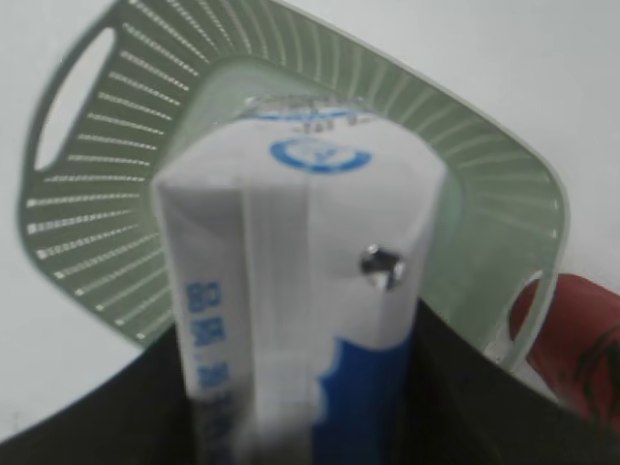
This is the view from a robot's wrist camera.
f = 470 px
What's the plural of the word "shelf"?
Shelves

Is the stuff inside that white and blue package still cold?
Can't tell from a photo

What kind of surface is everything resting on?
A plain, whitish surface

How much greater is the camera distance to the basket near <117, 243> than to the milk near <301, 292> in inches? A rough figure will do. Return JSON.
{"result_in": 8}

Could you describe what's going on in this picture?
A white carton-like package with blue markings is in the foreground, with dark gripper parts around its lower end. Behind it is a pale green basket with slotted sides, and something red sits at the right edge. The picture is rather blurry.

